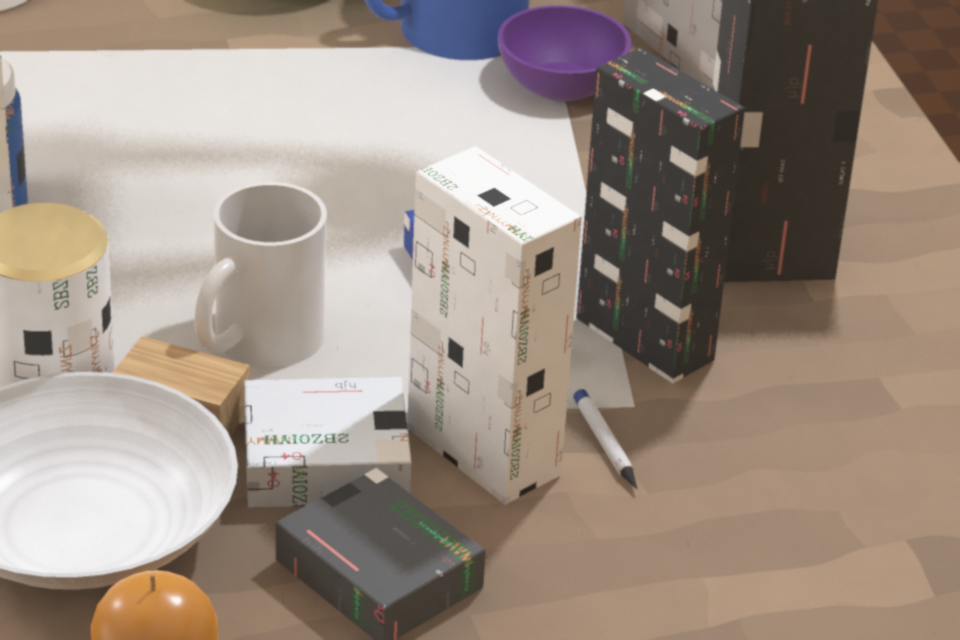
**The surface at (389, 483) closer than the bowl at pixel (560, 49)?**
Yep.

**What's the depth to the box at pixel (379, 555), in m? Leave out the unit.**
1.40

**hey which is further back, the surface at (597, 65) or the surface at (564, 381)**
surface at (597, 65)

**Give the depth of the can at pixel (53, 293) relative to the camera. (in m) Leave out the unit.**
1.46

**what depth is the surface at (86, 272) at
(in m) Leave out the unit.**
1.46

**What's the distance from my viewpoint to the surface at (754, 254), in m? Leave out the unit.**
1.65

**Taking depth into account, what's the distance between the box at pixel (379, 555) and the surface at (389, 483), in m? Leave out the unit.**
0.06

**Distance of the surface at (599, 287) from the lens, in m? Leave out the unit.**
1.59

